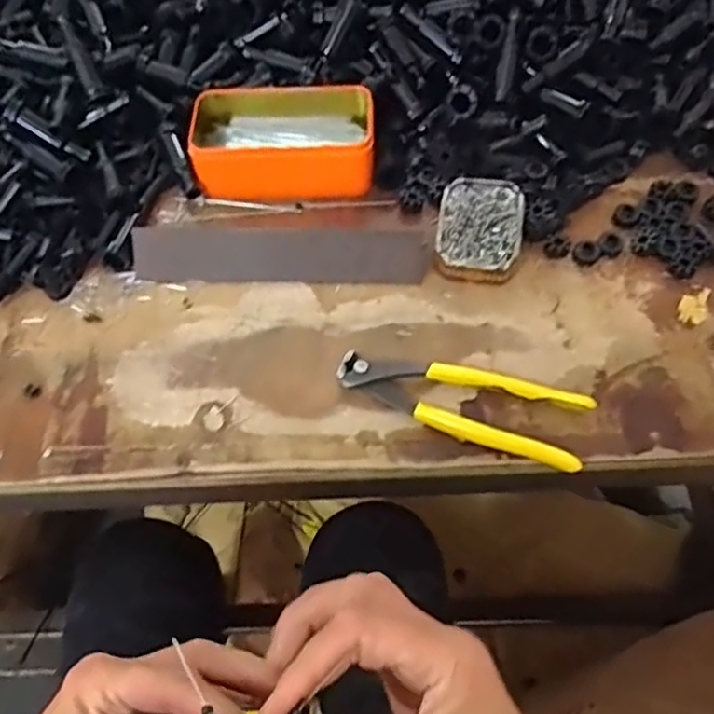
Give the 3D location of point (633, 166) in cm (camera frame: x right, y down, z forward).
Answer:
(22.1, -15.1, 55.1)

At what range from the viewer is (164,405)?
45.7 cm

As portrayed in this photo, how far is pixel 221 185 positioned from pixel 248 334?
14.0 cm

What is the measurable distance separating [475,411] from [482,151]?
0.214m

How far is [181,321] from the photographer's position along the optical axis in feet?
1.620

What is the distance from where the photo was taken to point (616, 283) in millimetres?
498

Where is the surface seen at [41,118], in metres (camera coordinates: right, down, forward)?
(-0.246, -0.184, 0.530)

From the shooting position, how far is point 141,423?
1.474 ft

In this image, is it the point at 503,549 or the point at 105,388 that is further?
the point at 503,549

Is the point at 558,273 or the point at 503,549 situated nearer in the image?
the point at 558,273

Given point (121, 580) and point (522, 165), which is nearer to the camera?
point (121, 580)

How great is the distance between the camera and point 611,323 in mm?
480

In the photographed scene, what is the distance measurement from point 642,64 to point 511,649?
83.6 centimetres

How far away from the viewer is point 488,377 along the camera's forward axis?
448 millimetres

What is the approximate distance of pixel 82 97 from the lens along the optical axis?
547mm

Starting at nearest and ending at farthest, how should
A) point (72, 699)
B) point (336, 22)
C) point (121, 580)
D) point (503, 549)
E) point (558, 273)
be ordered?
1. point (72, 699)
2. point (121, 580)
3. point (558, 273)
4. point (336, 22)
5. point (503, 549)

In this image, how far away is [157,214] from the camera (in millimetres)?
547

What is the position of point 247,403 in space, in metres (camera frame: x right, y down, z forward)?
(-0.076, 0.033, 0.457)

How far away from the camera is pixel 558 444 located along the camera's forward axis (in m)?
0.430

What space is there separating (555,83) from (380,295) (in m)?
0.240

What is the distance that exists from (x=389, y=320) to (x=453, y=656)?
28.6cm

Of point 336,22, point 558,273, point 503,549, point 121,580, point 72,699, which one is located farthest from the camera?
point 503,549

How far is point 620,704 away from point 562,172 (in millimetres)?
561
